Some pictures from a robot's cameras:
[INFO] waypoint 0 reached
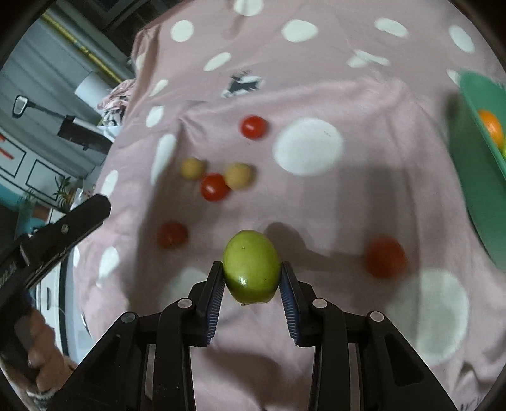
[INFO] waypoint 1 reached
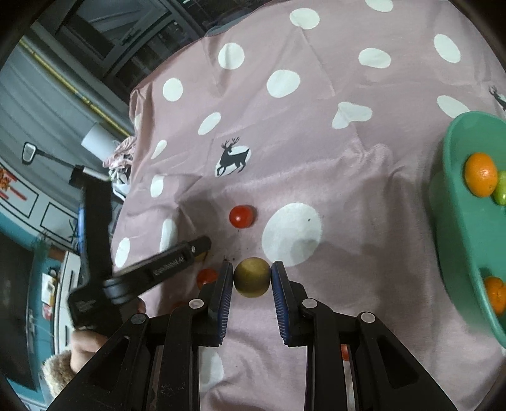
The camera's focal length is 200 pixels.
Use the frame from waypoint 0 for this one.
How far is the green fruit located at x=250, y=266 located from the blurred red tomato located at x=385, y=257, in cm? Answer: ~8.4 centimeters
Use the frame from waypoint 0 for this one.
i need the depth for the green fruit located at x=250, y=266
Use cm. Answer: ~10.7 centimeters
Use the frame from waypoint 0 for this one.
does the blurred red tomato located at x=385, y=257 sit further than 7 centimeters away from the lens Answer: yes
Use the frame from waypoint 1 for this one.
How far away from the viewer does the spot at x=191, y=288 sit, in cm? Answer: ~23.1 centimeters
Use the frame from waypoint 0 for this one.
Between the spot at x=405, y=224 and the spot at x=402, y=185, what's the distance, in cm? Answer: ~3.2 centimeters
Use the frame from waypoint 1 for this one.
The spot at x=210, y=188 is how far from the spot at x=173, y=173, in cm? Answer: ~18.2 centimeters
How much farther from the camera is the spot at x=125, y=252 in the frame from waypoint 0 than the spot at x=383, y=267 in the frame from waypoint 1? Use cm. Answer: 9.8 centimeters
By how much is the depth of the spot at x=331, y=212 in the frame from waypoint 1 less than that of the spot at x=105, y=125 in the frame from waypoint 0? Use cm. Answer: 29.7 centimeters
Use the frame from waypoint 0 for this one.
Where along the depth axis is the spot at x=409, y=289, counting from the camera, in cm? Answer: ~9.5 centimeters
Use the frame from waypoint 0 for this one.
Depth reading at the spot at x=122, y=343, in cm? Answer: ~4.8 centimeters
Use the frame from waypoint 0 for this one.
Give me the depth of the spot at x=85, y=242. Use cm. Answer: ~28.6 centimeters
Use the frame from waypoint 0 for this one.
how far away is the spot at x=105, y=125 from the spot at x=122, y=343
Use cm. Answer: ~73.8 centimeters
